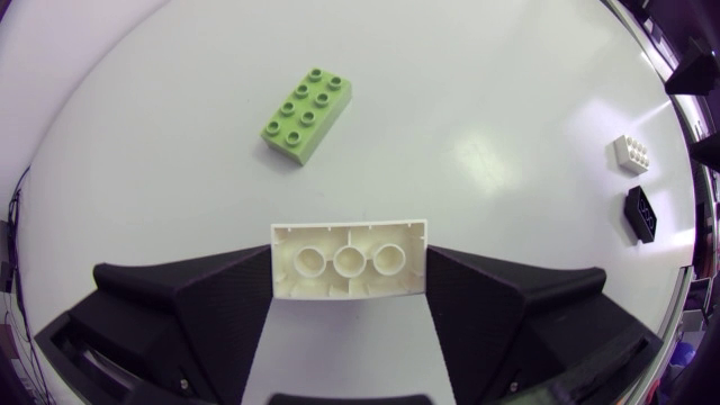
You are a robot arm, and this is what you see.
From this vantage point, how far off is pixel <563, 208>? 15cm
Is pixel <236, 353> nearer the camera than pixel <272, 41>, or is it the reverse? pixel <236, 353>
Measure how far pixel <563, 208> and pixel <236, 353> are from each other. 23cm
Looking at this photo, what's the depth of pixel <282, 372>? 13cm
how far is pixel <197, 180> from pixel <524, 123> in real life 26cm
